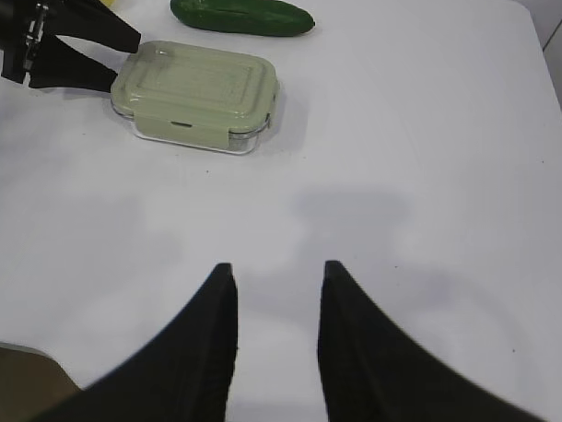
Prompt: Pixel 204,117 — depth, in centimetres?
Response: 40.6 centimeters

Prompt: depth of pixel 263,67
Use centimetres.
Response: 44.5 centimeters

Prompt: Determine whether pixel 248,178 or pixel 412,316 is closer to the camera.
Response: Pixel 412,316

